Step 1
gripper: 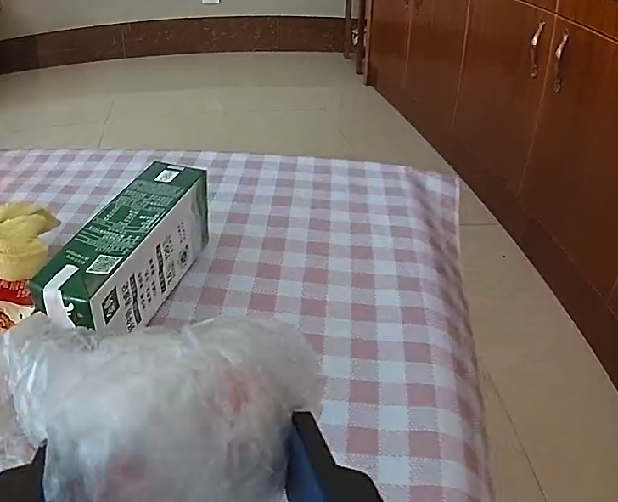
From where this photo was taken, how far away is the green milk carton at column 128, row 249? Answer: About 240 mm from the camera.
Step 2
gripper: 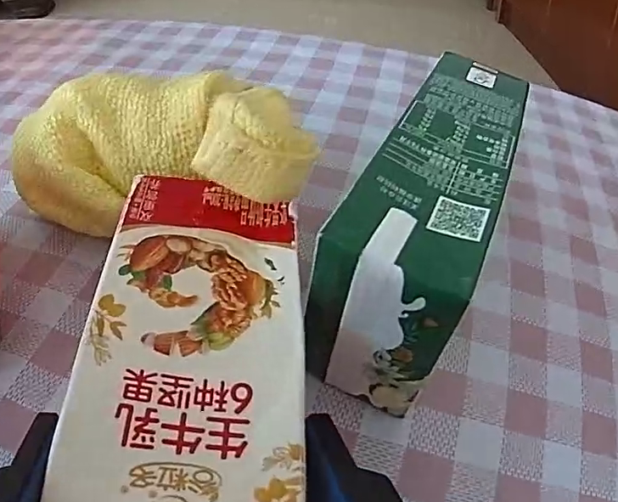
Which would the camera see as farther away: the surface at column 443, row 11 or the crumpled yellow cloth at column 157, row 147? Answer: The surface at column 443, row 11 is more distant.
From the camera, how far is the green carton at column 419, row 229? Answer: Depth: 120 mm.
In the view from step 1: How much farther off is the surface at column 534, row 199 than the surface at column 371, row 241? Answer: About 788 mm further away.
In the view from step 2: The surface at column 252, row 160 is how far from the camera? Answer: Roughly 139 mm from the viewpoint.
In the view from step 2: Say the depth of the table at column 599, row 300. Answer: Looks like 185 mm.
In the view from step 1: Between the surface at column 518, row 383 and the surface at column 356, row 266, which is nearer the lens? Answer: The surface at column 356, row 266 is nearer.
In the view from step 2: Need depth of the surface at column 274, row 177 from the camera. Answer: The camera is 141 mm from the surface at column 274, row 177.
